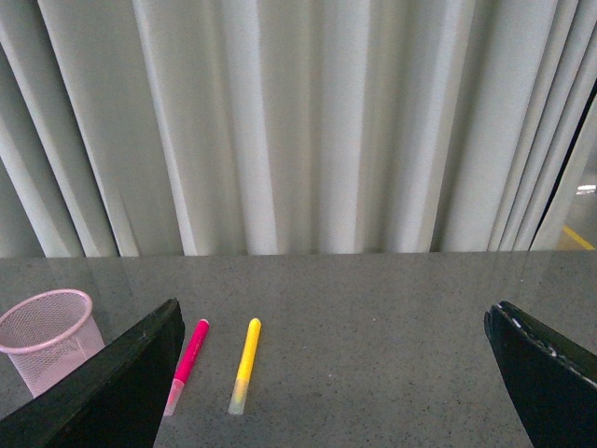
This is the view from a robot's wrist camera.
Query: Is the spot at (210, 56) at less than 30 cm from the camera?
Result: no
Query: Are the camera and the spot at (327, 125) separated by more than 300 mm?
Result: yes
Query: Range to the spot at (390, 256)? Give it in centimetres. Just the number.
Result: 65.8
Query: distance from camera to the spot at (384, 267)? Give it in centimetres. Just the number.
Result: 62.6
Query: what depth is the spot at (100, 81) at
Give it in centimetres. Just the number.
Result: 52.7
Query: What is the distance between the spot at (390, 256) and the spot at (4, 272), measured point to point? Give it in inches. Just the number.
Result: 26.7
